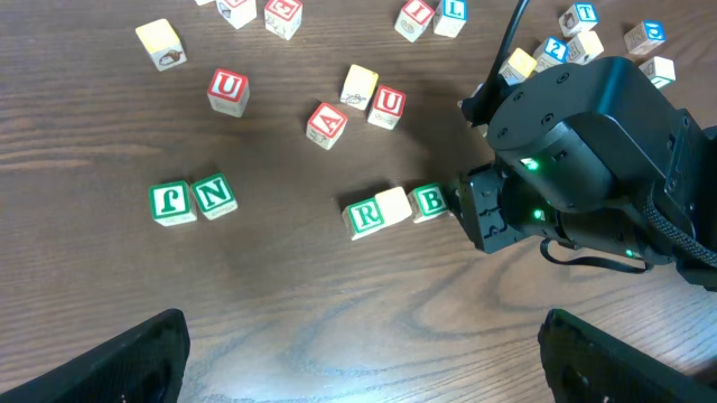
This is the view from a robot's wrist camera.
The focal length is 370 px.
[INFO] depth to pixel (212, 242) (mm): 335
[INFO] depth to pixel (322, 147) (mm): 381
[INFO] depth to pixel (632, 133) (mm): 153
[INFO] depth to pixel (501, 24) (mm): 478
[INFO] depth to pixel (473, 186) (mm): 280
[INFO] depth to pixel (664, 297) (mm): 424
